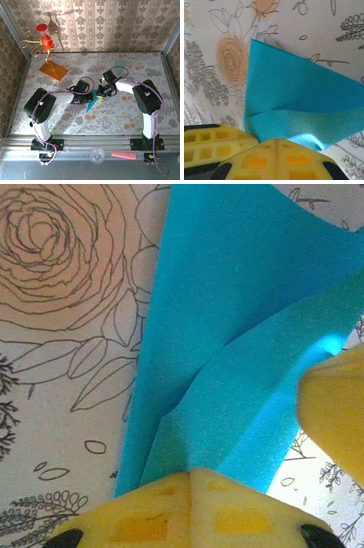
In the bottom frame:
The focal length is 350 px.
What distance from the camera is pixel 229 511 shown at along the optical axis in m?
0.072

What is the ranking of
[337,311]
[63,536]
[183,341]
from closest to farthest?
[63,536] < [183,341] < [337,311]

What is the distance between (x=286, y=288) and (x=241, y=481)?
0.058 m

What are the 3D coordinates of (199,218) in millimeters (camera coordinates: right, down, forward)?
(4, -34, 81)

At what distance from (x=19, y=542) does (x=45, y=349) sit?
4.2cm

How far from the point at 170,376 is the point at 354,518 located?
0.381ft

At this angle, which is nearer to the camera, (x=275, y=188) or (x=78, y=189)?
(x=78, y=189)

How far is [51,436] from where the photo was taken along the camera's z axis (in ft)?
0.244

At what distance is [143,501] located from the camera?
7.5 centimetres

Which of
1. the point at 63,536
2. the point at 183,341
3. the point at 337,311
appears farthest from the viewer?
the point at 337,311

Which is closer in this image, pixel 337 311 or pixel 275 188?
pixel 275 188

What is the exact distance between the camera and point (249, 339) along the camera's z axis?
0.094 meters

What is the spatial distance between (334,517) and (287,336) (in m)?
0.084

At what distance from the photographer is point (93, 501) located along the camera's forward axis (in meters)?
0.082

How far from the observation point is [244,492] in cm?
7.7

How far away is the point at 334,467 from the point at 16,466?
0.111 m

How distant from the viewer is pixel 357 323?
125mm

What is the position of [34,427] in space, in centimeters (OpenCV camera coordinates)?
(-3.1, 1.3, 7.2)

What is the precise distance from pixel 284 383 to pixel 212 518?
49 mm

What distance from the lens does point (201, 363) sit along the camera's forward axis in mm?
88

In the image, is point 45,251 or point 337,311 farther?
point 337,311

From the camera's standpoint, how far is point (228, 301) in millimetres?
88

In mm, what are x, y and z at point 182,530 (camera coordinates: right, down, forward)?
(0, 30, 64)
